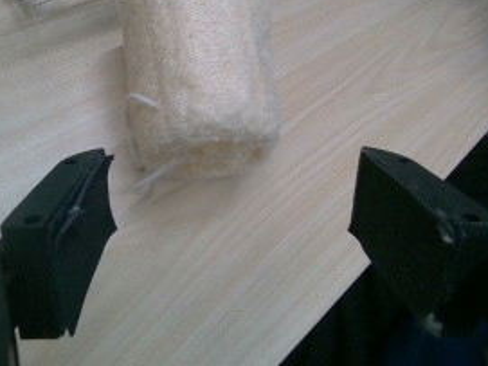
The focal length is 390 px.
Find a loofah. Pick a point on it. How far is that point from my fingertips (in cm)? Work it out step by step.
Where the fingertips would meet: at (228, 175), depth ≈ 11.4 cm
Loofah: at (198, 64), depth ≈ 13.7 cm
Forward = object depth − fingertip depth = 13.7 − 11.4 = 2.3 cm
Right of the fingertips ≈ -0.8 cm
Down from the fingertips ≈ -3.7 cm
Distance = √(forward² + right² + down²) = √(2.3² + (-0.8)² + (-3.7)²) = 4.4 cm
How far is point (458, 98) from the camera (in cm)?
27.8
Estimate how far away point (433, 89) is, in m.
0.273
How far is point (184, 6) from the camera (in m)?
0.142
